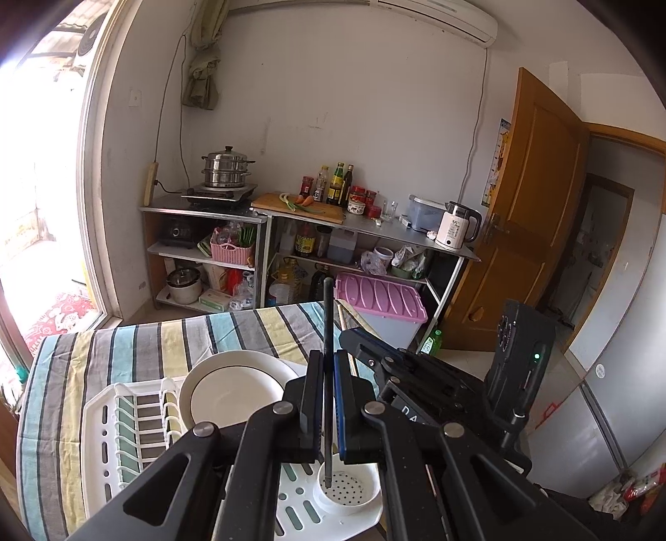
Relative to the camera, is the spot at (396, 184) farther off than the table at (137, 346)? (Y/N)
Y

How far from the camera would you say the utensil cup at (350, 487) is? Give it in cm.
approx. 21.6 centimetres

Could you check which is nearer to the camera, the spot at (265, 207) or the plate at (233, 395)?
the plate at (233, 395)

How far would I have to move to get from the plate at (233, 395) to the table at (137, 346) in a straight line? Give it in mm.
approx. 240 millimetres

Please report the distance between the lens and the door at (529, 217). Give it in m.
approx. 1.142 metres

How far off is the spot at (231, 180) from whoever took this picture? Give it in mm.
approx. 1165 millimetres

